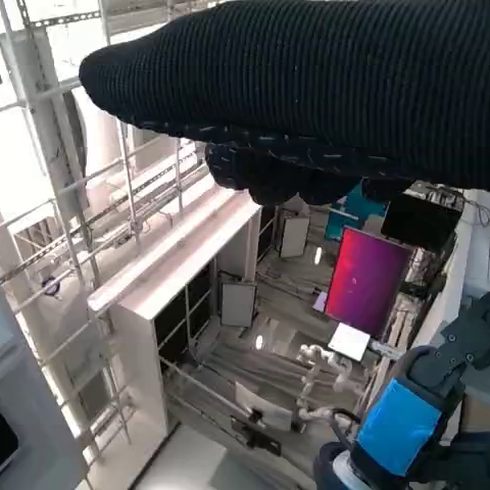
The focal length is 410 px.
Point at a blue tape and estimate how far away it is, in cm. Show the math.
Position in the image: (400, 424)
Endpoints: (376, 460), (418, 397)
Span in pixels = sqrt((418 - 376)^2 + (460 - 397)^2) = 76 px
True span: about 4.4 cm
Distance from the camera = focal length * true span / span in pixels = 410 * 4.4 / 76 = 23.7 cm
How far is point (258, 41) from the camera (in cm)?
6.6
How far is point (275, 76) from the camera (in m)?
0.066
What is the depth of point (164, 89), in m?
0.074
